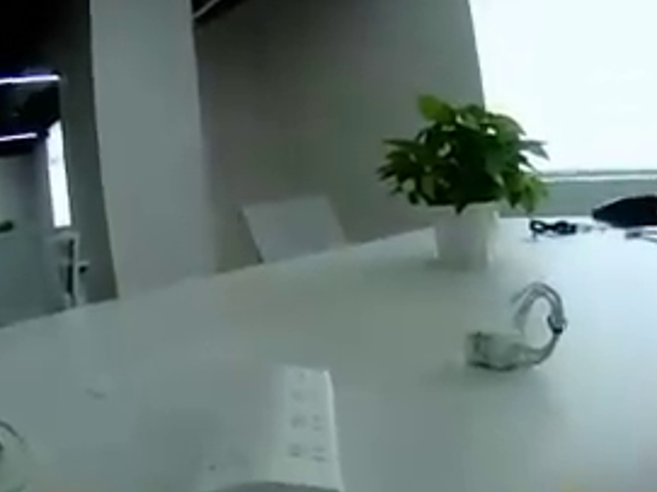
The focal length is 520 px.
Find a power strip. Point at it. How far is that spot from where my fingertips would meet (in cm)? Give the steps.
Where the fingertips would meet: pixel (300, 475), depth: about 12.4 cm
Power strip: pixel (275, 447), depth: about 32.6 cm
Ahead = object depth - fingertip depth = 32.6 - 12.4 = 20.2 cm
Right of the fingertips: about -2.1 cm
Down from the fingertips: about 6.1 cm
Straight-line distance = sqrt(ahead^2 + right^2 + down^2) = sqrt(20.2^2 + (-2.1)^2 + 6.1^2) = 21.2 cm
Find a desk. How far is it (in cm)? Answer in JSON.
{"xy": [478, 490], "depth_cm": 29.7}
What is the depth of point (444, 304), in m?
0.782
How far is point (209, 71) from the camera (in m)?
4.437
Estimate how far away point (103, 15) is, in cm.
288.7
